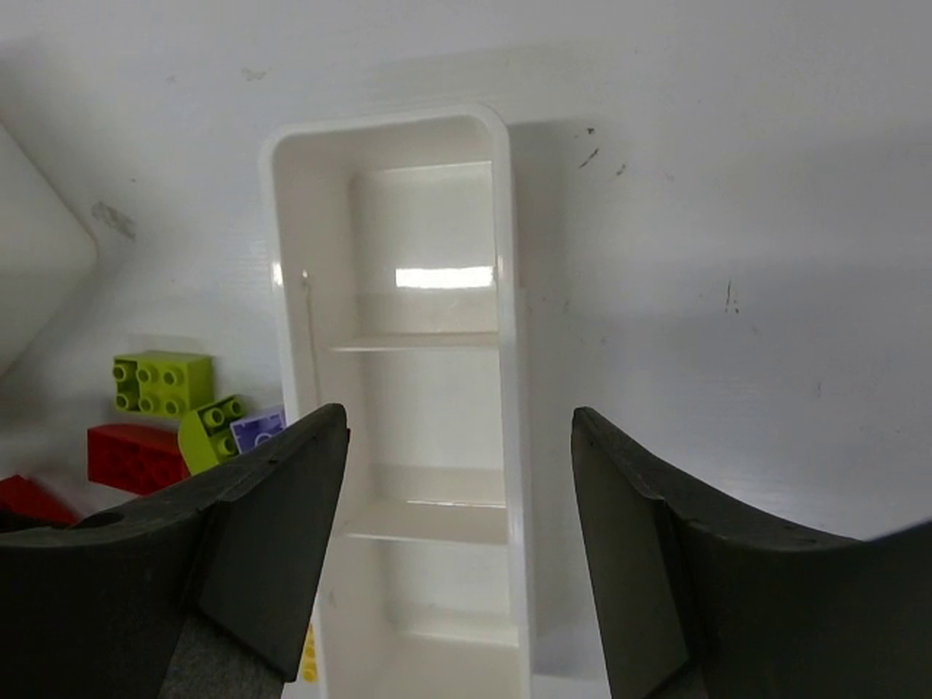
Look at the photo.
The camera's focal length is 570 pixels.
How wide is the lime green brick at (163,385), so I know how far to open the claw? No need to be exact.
3 cm.
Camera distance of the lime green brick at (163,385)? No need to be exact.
30 cm.
